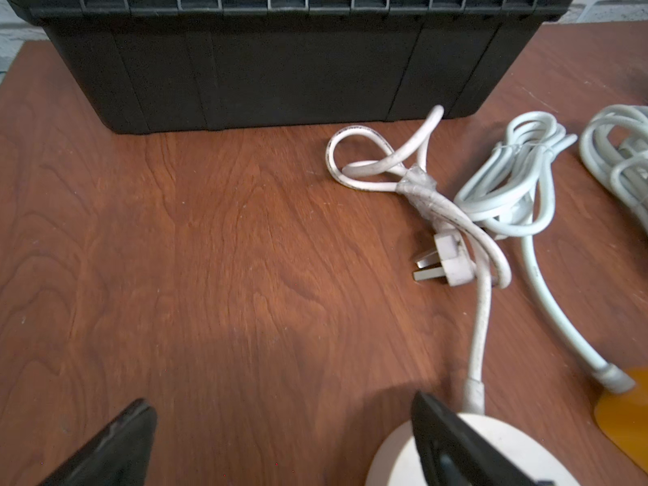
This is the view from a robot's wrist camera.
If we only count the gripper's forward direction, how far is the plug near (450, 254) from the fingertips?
approximately 3.8in

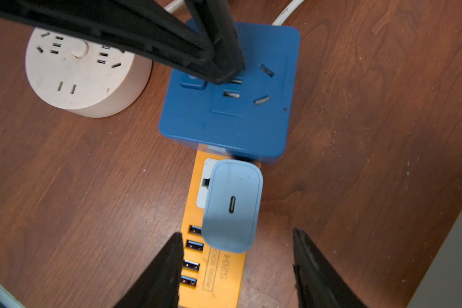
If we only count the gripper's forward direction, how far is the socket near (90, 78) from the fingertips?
approximately 4.0in

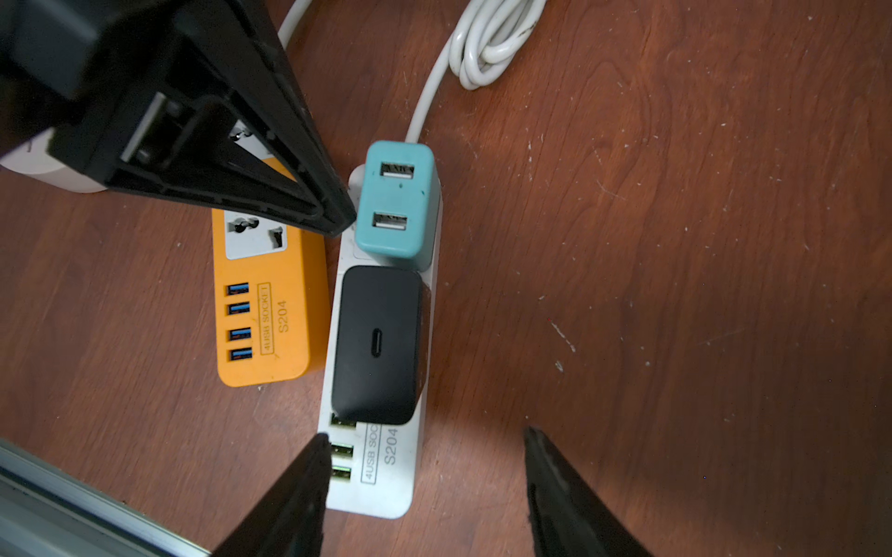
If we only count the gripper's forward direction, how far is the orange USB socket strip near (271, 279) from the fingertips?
approximately 3.1in

